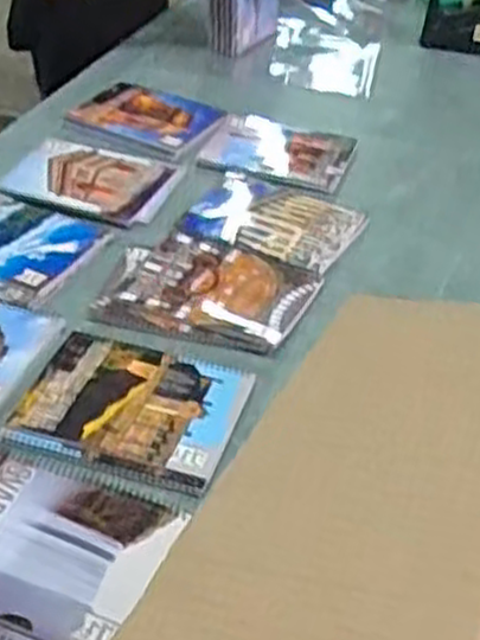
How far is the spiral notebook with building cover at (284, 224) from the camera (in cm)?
113.5
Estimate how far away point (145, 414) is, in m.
0.853
